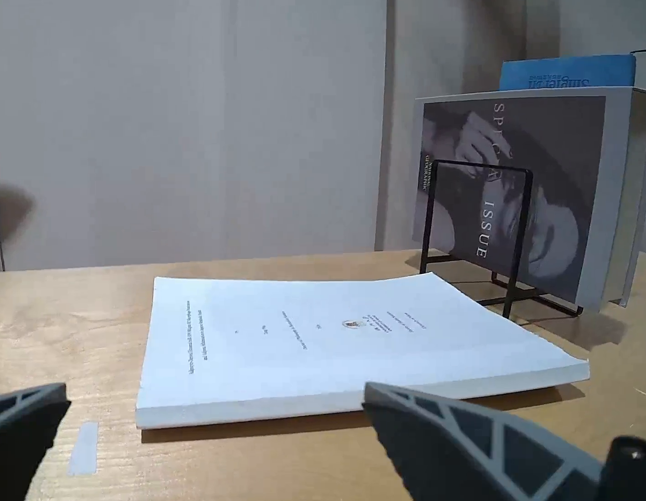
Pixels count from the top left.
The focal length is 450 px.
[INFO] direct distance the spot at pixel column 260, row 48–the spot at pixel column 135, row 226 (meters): 0.71
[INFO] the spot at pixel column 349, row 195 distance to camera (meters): 1.54
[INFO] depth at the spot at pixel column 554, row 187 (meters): 0.39
